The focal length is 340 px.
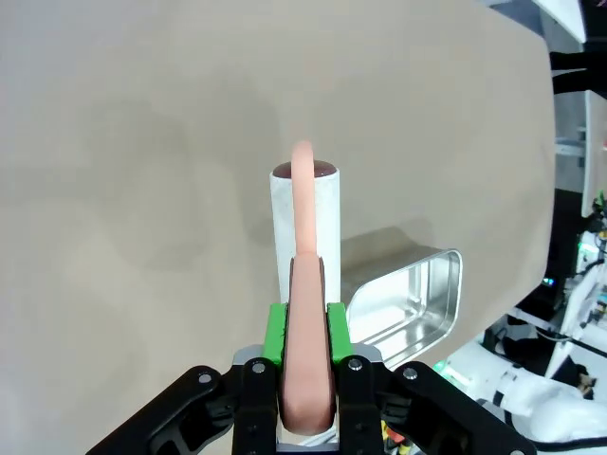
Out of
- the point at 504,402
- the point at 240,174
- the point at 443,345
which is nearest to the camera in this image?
the point at 240,174

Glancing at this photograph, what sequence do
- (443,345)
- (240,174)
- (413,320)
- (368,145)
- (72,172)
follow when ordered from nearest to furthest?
1. (72,172)
2. (240,174)
3. (368,145)
4. (413,320)
5. (443,345)

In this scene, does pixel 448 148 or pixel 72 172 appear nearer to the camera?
pixel 72 172

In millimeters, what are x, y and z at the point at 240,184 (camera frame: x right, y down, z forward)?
(-56, -43, 301)

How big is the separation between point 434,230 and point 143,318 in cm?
37.2

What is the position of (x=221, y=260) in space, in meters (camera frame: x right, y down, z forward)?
(-0.074, 0.025, 0.307)

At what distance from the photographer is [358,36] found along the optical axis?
0.329 meters

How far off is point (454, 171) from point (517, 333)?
2349 mm

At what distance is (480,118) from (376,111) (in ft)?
0.720

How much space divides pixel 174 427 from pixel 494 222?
58.2cm

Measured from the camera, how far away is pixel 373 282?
1.090 ft

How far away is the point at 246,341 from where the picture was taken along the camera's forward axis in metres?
0.336

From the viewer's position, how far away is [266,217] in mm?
320

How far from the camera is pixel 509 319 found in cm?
221.9

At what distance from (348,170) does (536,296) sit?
8.313ft

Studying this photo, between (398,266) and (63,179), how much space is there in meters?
0.331

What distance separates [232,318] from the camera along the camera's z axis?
1.061 feet

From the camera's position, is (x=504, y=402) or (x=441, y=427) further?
(x=504, y=402)

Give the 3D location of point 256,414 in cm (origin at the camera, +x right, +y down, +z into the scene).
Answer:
(-1.3, 5.1, 8.7)

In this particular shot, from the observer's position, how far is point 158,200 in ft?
0.880

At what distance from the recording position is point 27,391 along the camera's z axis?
22.5 centimetres

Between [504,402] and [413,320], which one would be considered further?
[504,402]

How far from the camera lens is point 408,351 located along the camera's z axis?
40.2 centimetres
